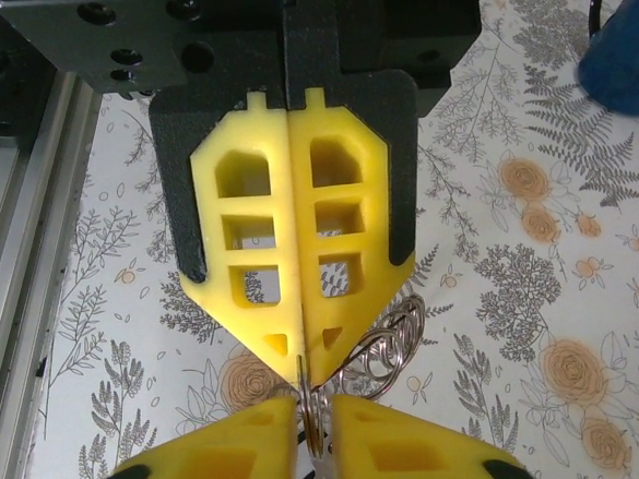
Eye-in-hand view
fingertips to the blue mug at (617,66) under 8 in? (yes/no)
No.
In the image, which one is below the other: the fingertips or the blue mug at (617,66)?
The fingertips.
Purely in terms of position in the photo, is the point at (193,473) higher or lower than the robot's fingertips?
Lower.
